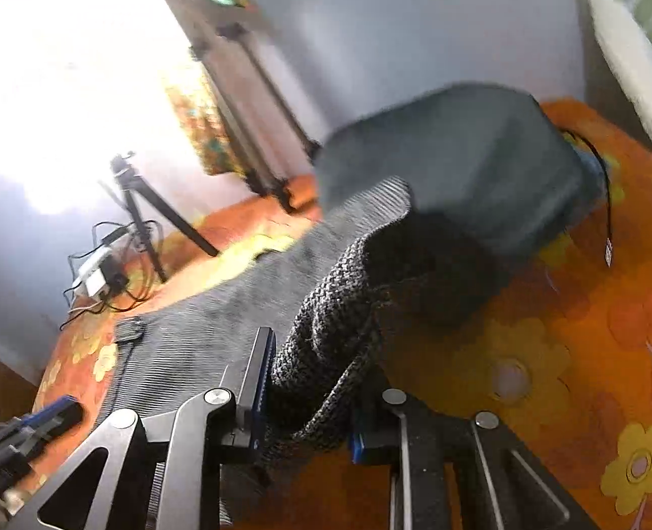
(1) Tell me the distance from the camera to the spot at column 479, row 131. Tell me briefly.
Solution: Maybe 223 mm.
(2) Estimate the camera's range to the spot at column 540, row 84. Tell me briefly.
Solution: 344 mm.
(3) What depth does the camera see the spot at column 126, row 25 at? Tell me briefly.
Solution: 252 mm from the camera.
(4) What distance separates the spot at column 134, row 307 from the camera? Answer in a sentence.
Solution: I'd say 418 mm.
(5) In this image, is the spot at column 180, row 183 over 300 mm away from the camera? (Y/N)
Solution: Y
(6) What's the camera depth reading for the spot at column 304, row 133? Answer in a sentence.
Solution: The spot at column 304, row 133 sits about 396 mm away.
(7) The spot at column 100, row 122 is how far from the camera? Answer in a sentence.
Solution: I'd estimate 346 mm.
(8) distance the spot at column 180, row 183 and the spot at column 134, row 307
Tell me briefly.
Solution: Approximately 212 mm.
